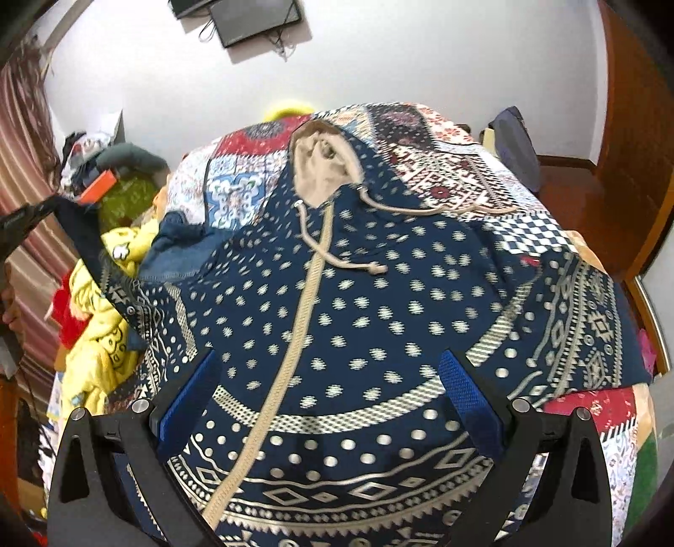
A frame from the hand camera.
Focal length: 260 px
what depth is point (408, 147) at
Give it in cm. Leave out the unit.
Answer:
42.0
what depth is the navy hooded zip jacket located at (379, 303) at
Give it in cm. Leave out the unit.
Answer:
21.9
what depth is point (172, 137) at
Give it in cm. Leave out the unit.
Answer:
117.8
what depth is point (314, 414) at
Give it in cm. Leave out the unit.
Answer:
17.4
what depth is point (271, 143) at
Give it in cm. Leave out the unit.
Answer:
52.8
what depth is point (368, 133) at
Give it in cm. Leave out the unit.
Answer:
43.1
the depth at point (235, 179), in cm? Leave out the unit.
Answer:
49.0
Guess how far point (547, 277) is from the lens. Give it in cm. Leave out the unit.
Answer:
17.2
